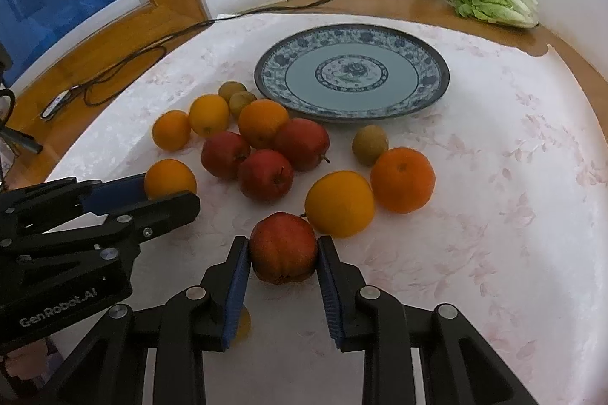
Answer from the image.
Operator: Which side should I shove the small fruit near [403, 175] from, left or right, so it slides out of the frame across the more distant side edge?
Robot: right
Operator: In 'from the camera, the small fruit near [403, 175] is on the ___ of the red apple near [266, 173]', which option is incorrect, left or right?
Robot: left
